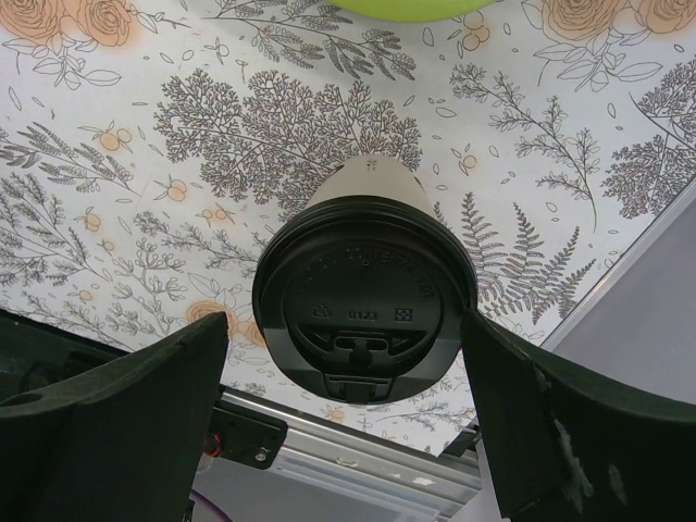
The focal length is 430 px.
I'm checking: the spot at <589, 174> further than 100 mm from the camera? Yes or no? Yes.
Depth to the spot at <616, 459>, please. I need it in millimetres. 64 mm.
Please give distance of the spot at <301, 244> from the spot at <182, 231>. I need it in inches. 6.6 in.
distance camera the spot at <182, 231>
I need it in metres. 0.285 m.
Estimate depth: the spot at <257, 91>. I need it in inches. 9.2 in.
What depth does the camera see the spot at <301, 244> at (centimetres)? 14.8 cm.
